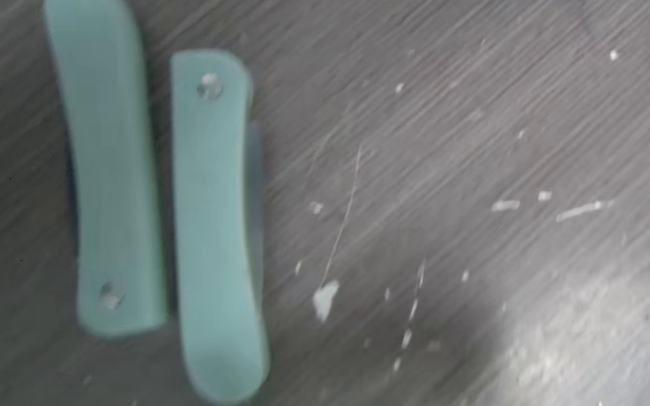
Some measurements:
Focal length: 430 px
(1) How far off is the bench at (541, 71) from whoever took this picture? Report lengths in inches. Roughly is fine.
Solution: 5
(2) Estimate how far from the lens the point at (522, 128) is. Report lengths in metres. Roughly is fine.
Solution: 0.13
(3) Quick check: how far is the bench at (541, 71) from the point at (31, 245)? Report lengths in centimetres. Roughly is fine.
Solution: 16
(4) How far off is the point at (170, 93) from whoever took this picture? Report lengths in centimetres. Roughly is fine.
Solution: 15
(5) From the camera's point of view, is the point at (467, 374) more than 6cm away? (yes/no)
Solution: yes
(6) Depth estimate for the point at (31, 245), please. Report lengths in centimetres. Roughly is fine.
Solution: 15
